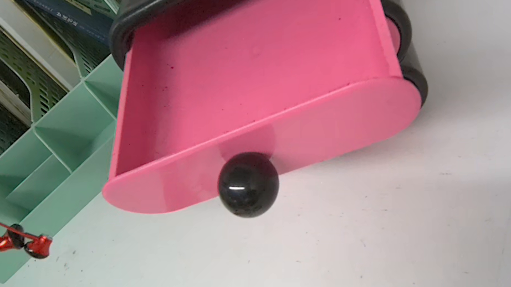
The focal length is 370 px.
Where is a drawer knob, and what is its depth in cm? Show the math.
Location: (248, 184)
Edge pixels: (234, 156), (262, 213)
Apparent size = sqrt((262 - 234)**2 + (213 - 156)**2) = 64 px
Physical size ~ 3.0 cm
Depth = focal length * physical size / apparent size = 370 * 3.0 / 64 = 17.3 cm
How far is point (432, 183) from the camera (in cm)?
29.1
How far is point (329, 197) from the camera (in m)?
0.33
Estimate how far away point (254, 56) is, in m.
0.25
